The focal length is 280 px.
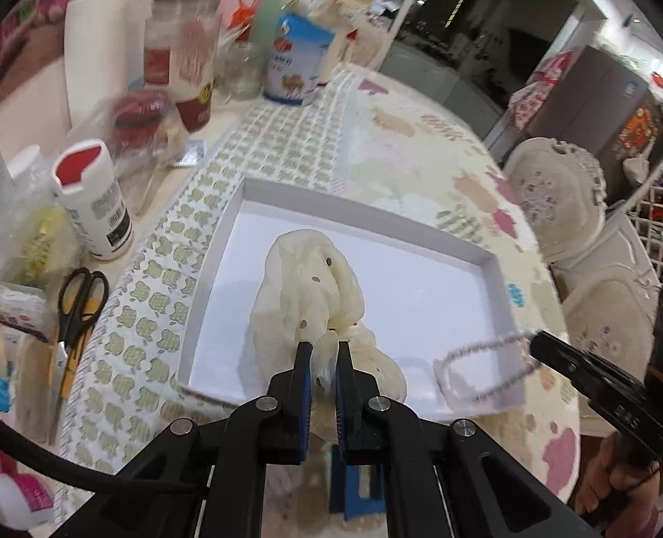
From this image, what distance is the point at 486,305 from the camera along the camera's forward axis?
31.9 cm

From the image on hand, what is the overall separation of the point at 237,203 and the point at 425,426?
25.8cm

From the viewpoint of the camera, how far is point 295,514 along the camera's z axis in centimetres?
14.5

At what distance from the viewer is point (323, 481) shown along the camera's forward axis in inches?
6.58

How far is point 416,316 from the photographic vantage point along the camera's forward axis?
273 mm

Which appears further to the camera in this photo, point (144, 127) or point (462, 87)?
point (462, 87)

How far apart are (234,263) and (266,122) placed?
0.891 feet

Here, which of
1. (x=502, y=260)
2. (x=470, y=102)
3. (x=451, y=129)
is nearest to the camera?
(x=502, y=260)

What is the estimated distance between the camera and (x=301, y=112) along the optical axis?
1.418 feet

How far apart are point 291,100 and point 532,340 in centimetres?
49.9

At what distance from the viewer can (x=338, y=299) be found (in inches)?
5.79

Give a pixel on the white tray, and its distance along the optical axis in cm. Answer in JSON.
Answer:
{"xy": [369, 212], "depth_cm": 29.7}

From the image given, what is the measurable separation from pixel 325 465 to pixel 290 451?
0.15 m

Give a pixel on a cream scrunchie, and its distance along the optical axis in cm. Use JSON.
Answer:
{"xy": [311, 287], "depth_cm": 14.2}

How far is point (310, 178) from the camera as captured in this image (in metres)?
0.34

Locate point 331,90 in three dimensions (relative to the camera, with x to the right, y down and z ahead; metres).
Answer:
(0.002, -0.408, 0.534)

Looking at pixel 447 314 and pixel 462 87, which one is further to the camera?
pixel 462 87

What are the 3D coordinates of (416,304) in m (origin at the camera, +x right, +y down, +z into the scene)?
(0.090, 0.037, 0.281)

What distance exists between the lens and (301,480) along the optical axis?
16.3cm
